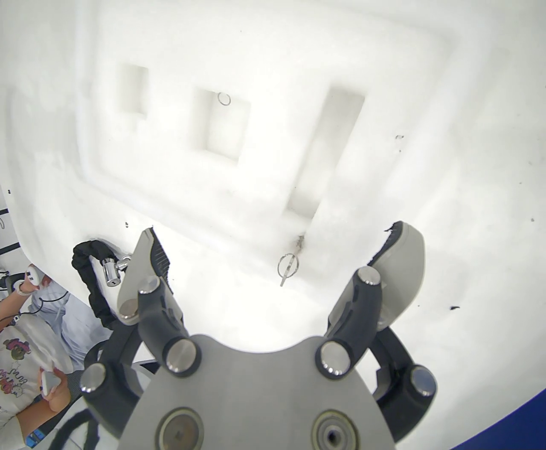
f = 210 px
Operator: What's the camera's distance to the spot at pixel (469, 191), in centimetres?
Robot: 13.7 centimetres, roughly.
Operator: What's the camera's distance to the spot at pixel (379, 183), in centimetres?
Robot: 12.9 centimetres, roughly.
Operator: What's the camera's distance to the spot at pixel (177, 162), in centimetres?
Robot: 18.2 centimetres, roughly.
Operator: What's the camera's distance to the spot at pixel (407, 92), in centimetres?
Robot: 10.8 centimetres, roughly.
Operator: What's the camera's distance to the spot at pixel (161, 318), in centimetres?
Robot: 7.2 centimetres, roughly.
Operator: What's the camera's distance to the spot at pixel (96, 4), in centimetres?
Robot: 15.4 centimetres, roughly.
